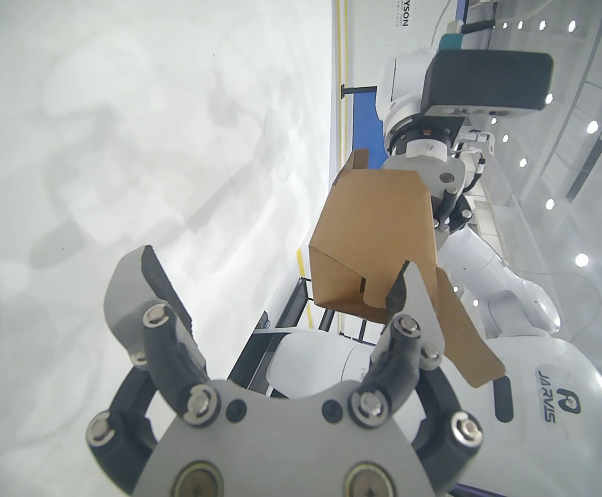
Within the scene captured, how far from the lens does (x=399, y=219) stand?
0.16 meters

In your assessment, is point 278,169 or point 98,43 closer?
point 98,43

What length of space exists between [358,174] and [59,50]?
0.21 metres

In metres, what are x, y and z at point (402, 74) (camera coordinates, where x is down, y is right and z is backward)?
(-0.203, 0.132, -0.245)

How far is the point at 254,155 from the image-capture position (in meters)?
0.30

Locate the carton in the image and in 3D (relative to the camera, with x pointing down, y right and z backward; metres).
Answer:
(376, 236), at (-0.011, 0.060, -0.151)

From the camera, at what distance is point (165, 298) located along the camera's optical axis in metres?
0.09

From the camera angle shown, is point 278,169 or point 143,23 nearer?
point 143,23

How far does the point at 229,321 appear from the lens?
33.1 centimetres

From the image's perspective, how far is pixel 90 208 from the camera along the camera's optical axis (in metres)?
0.14

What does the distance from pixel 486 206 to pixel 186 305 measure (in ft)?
21.38

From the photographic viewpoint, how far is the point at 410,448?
0.05m

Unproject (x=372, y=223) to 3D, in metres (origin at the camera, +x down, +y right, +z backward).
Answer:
(-0.021, 0.060, -0.159)

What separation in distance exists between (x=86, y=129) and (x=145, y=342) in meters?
0.14

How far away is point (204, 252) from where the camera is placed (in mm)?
254

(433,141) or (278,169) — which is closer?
(433,141)

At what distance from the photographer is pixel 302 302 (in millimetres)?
2392

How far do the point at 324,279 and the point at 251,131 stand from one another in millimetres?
222
